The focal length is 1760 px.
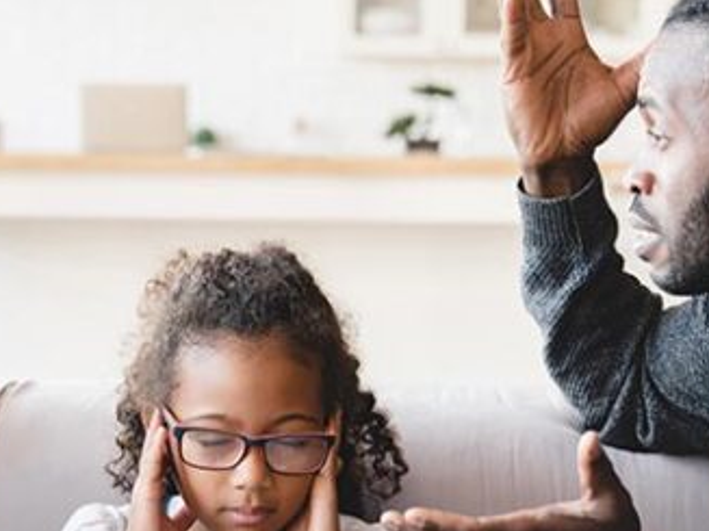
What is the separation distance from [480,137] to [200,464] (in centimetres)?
416

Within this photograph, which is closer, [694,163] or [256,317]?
[694,163]

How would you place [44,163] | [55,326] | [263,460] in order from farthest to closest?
[55,326] > [44,163] > [263,460]

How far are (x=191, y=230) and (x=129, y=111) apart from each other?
0.65 meters

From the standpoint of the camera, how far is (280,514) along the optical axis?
1.59m

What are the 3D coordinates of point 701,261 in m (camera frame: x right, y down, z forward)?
(0.25, 0.00, 1.32)

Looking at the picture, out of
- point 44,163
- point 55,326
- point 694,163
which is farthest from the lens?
point 55,326

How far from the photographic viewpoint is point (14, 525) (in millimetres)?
1785

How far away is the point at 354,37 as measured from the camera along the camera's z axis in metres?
5.45

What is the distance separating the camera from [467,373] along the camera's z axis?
554cm

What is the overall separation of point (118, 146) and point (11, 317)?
35.8 inches

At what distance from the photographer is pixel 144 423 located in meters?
1.74

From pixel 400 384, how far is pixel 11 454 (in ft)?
1.52

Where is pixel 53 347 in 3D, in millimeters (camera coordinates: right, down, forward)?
(-948, 259, 5480)

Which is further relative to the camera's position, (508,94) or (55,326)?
(55,326)

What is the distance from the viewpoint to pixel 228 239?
5339 millimetres

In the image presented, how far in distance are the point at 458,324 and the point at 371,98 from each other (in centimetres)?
78

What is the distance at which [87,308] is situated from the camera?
214 inches

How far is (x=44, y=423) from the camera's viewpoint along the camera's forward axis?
1.84m

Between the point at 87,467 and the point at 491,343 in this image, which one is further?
the point at 491,343

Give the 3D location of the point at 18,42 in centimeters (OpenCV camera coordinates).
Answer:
(-108, -72, 561)

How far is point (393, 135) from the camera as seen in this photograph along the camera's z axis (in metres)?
5.34

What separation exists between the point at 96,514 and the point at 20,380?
1.23 feet
